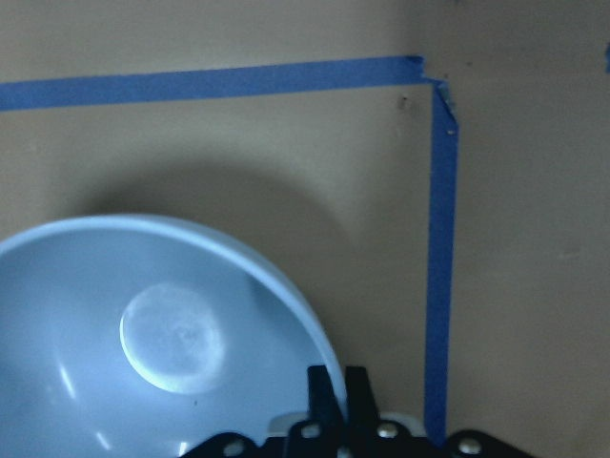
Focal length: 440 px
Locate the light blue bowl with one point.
[144, 325]
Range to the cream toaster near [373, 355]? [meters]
I don't see the cream toaster anywhere in the frame.
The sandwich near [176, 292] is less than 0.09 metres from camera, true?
I can't find the sandwich in this picture.
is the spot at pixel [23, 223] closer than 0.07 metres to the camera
No.
